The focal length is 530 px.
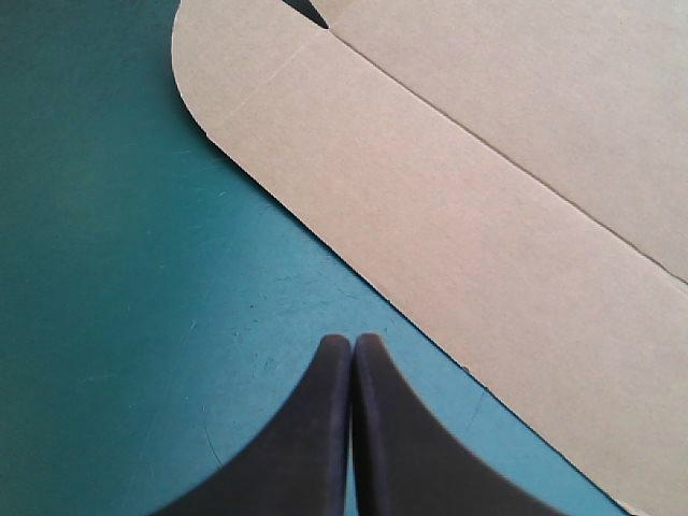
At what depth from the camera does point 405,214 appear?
294 mm

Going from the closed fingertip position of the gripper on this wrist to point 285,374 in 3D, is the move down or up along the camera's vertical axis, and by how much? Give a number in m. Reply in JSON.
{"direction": "down", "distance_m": 0.032}

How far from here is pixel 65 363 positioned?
23.7 centimetres

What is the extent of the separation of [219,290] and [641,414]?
20.6 cm

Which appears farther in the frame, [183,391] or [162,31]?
[162,31]

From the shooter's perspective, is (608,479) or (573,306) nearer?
(608,479)

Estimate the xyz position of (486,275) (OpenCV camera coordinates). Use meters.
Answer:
(0.075, 0.022, 0.277)

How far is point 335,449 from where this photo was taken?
7.5cm

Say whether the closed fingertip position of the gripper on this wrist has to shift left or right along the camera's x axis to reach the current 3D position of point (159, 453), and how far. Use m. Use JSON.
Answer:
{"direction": "left", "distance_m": 0.077}

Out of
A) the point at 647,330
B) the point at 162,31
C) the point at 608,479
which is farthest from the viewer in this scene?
the point at 162,31

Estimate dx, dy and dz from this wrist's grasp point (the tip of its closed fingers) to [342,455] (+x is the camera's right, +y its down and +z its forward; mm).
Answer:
(-1, -1, -47)

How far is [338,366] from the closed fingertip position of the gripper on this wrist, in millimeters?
23

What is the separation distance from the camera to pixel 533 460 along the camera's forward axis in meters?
0.233

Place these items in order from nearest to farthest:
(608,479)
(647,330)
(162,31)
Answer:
1. (608,479)
2. (647,330)
3. (162,31)

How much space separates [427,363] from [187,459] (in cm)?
11.3

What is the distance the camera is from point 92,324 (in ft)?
0.810

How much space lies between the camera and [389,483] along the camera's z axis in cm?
6.6

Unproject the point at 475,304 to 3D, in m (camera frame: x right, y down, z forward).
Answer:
(0.067, 0.036, 0.268)

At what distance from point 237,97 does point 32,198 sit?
126mm

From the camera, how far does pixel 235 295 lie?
260 millimetres

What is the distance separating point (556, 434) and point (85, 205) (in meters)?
0.256

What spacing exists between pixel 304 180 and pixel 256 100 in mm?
65

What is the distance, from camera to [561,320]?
0.267 meters

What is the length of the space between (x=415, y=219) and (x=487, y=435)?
0.115 meters

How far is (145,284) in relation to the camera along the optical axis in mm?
259

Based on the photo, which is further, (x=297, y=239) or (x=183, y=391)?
(x=297, y=239)

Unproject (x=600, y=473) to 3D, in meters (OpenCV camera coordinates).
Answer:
(0.111, 0.104, 0.232)
